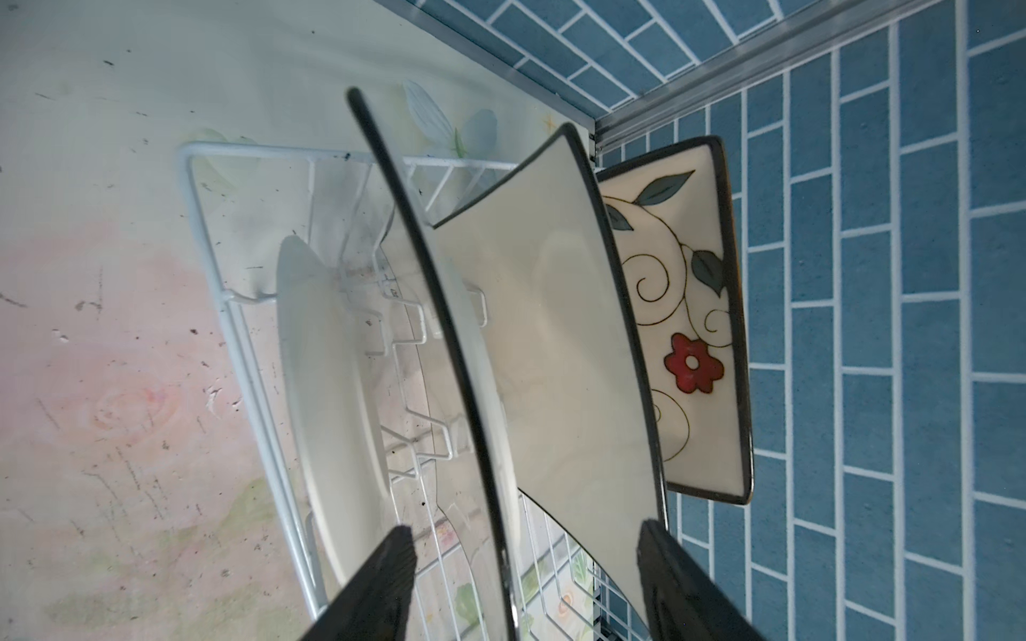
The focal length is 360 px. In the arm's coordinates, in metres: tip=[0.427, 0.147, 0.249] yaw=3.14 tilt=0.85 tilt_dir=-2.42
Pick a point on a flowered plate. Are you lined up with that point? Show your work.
Flowered plate: pixel (688, 310)
Spot straight below the gripper: (497, 530)
Gap right in the image ≈ 0.173 m
Gap up in the image ≈ 0.072 m
Image right, in the arm's axes = (cos(yaw), sin(yaw)) = (cos(3.14), sin(3.14)) = (-1.000, 0.002)
Image up, in the arm's axes = (-sin(yaw), cos(yaw)) = (-0.002, -1.000)
Move = gap right · image right + gap up · image up = 0.173 · (-1.000, 0.002) + 0.072 · (-0.002, -1.000) = (-0.173, -0.072) m
Goal = tip + move = (0.427, 0.147) + (-0.173, -0.072) = (0.254, 0.075) m
Length of the move = √((-0.173)² + (-0.072)²) = 0.187 m
Lined up (within 0.02 m)? 0.187 ≥ 0.02, so no
